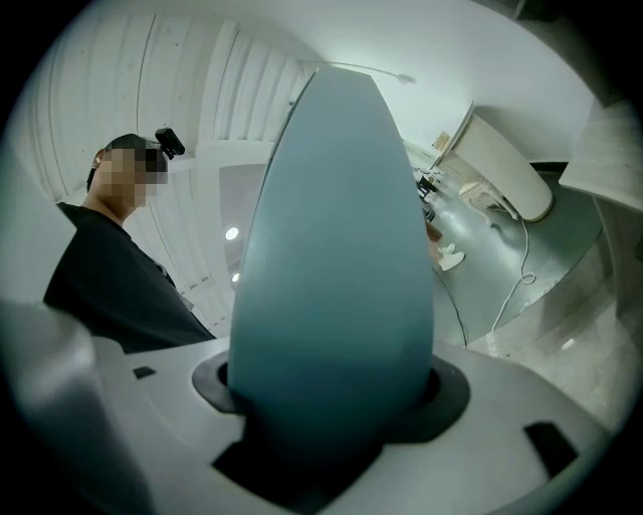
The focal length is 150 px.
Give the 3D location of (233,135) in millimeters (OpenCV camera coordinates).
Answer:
(-1018, -1365, 1308)

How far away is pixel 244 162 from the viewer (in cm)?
145.1

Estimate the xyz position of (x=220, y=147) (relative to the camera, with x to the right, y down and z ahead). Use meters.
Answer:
(-0.998, -1.050, 1.123)

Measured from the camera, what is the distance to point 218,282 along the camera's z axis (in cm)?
253.3

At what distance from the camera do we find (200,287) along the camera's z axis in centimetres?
231.8

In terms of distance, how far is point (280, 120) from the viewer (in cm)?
160.0

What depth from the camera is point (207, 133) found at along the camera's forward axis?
95.2 centimetres

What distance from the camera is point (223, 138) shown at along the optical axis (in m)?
1.25

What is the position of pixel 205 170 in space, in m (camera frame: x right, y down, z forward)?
(-1.159, -0.837, 1.157)

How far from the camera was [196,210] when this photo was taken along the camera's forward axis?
5.109 feet

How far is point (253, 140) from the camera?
1544 mm

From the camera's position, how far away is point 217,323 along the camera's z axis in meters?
3.68
